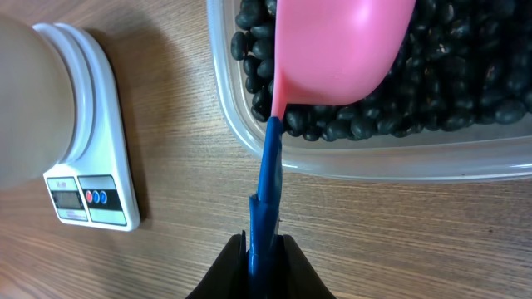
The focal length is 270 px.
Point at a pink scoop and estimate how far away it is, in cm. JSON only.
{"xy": [338, 36], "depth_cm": 9.2}
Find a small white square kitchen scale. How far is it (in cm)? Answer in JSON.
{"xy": [89, 183], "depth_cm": 28.4}
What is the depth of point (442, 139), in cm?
11.1
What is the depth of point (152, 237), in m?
0.280
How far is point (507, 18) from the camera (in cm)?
10.6
